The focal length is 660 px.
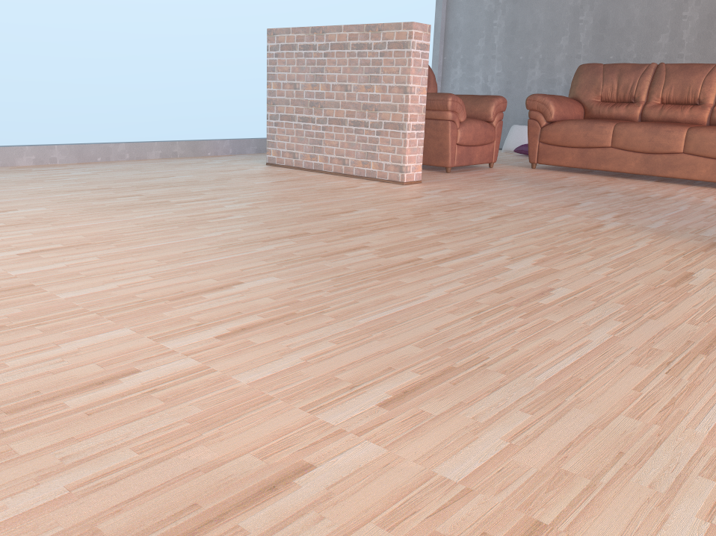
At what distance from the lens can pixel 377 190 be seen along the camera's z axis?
4.23m

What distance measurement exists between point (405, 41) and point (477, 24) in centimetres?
407

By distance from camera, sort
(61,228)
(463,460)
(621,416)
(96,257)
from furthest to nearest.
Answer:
(61,228)
(96,257)
(621,416)
(463,460)

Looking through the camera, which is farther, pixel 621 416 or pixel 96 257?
pixel 96 257

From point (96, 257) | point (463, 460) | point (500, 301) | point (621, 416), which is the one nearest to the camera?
point (463, 460)

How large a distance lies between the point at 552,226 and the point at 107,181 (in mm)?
2705

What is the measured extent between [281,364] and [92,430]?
1.44 ft

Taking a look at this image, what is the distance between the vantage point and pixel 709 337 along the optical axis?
178 cm

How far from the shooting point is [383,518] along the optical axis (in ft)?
3.15

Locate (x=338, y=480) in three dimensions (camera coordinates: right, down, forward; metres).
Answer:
(-0.03, 0.34, 1.05)

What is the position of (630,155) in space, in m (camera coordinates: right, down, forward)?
(2.21, -0.91, 5.38)

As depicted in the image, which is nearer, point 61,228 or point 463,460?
point 463,460

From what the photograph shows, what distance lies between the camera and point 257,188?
4.12 meters

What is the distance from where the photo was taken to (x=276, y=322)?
5.77ft

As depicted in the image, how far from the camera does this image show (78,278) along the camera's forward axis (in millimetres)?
2076

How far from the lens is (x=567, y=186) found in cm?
483

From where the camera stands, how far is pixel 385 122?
15.0ft

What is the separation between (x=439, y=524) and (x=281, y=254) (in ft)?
5.36

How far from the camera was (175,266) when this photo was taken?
2267 millimetres

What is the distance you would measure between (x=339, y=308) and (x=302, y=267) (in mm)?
462

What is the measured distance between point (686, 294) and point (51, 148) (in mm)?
4414

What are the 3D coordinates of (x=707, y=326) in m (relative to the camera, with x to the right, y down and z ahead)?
(0.98, 0.16, 1.86)

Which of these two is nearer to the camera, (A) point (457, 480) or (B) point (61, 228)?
(A) point (457, 480)
